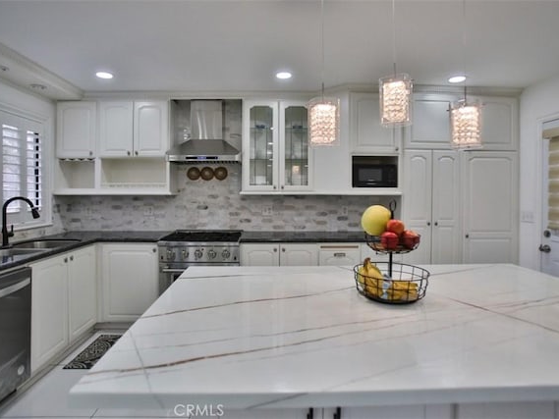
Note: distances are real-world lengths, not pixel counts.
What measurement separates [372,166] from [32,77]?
3.18 m

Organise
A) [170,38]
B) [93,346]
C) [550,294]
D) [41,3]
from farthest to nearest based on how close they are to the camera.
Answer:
[93,346] > [170,38] > [41,3] > [550,294]

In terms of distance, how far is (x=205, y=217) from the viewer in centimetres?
354

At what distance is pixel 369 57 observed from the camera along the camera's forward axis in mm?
2434

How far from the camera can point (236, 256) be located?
2.94 m

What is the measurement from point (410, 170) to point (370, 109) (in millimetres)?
737

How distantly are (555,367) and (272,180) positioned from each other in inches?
105

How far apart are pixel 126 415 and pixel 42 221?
2.27 metres

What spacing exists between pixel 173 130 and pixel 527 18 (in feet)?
10.3

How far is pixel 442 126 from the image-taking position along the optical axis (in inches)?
120

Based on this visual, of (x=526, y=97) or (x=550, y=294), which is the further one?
(x=526, y=97)

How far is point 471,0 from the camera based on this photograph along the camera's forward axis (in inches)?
68.3

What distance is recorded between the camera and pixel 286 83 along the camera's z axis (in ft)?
9.82

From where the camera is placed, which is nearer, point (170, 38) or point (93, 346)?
point (170, 38)

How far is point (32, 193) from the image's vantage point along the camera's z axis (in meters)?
2.99

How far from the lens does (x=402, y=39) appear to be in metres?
2.15

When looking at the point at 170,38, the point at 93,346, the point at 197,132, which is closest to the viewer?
the point at 170,38

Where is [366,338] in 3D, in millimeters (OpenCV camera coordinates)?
(266, 391, 919)

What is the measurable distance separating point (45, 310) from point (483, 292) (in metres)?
2.83

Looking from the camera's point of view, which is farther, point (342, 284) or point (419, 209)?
point (419, 209)

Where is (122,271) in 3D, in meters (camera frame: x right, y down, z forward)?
(-1.53, 0.61, 3.00)

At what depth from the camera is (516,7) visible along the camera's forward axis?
5.85 feet

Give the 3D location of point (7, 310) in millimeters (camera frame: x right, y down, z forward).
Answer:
(-1667, 621, 1896)
